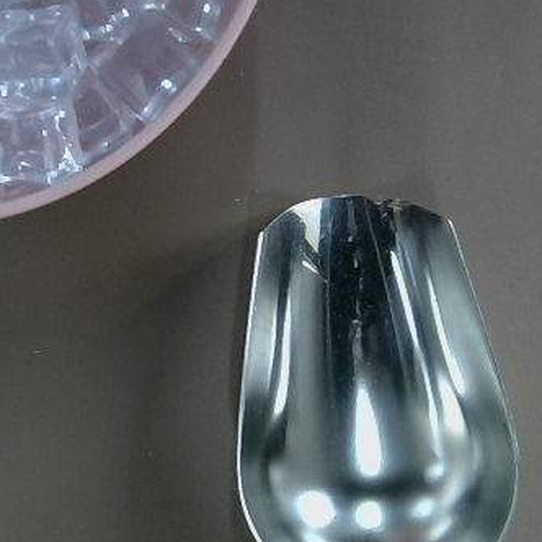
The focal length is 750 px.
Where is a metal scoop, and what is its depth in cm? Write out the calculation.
Location: (377, 428)
Edges: (235, 458), (518, 458)
Size in pixels = 518 - 235 = 283 px
Actual size ≈ 9.9 cm
Depth = focal length · actual size / size in pixels = 750 · 9.9 / 283 = 26.2 cm
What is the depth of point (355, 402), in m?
0.279
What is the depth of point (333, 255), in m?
0.281
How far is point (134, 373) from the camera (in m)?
0.302
